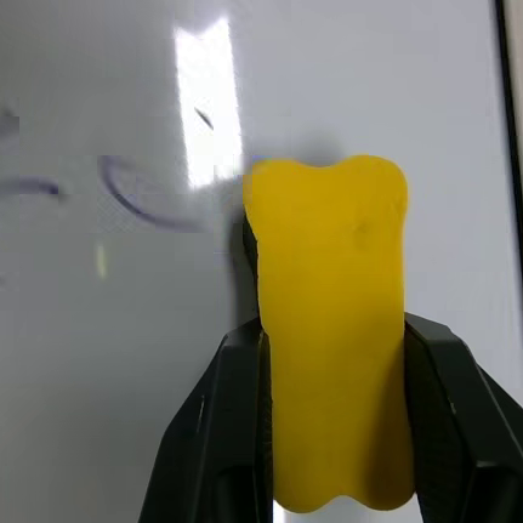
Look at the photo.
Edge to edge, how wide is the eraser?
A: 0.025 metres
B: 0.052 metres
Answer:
A
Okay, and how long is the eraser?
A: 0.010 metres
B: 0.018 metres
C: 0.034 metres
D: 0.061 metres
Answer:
D
